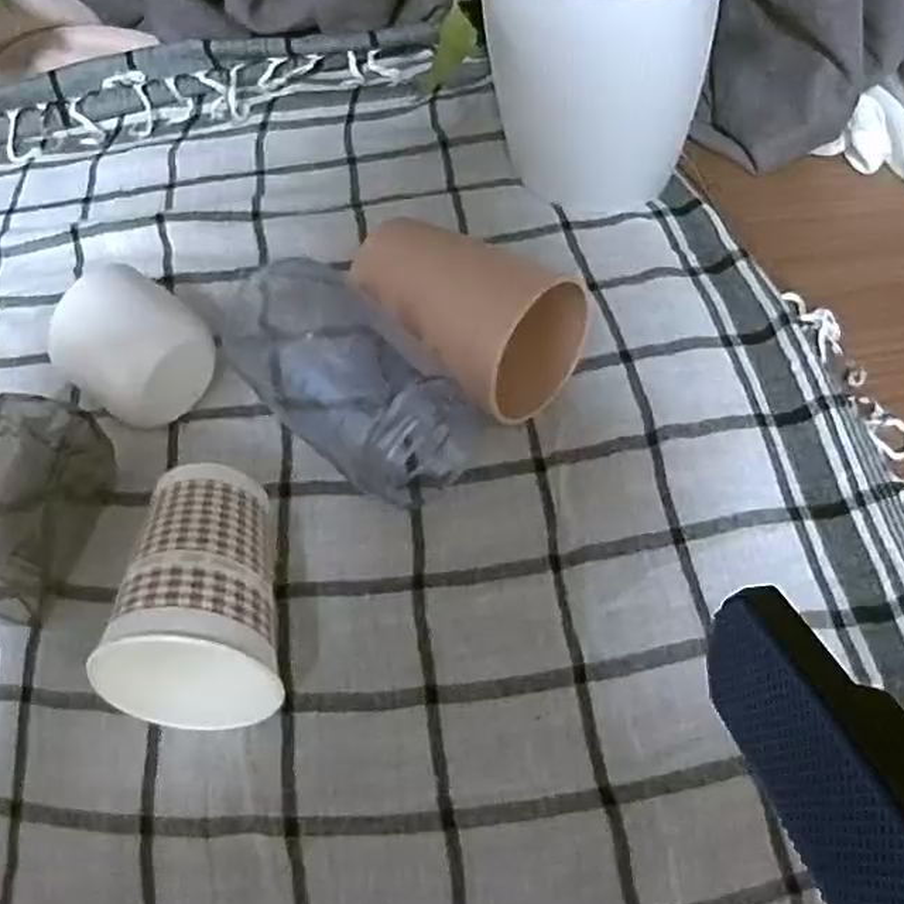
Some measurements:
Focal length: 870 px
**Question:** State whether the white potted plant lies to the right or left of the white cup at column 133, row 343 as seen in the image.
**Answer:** right

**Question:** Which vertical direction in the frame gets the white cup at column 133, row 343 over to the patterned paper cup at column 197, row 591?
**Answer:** down

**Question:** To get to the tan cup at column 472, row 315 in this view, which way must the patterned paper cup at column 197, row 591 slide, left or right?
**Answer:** right

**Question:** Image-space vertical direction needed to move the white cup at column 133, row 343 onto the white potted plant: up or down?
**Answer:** up

